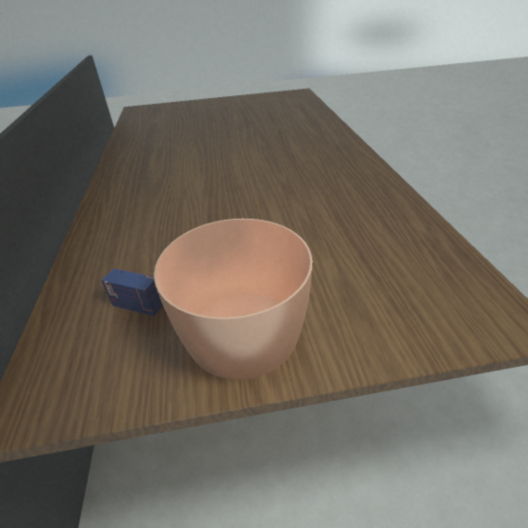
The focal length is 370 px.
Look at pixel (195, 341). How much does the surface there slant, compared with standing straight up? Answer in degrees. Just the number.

6

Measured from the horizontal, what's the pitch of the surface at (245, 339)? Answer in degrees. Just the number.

86

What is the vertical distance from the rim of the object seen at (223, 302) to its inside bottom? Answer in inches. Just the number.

7

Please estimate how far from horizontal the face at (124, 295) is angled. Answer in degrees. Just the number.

90

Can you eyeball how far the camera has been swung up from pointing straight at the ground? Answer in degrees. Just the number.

51

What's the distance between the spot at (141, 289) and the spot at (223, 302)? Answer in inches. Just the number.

6

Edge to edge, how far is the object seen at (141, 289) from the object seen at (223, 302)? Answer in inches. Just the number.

3

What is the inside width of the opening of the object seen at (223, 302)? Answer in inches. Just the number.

10

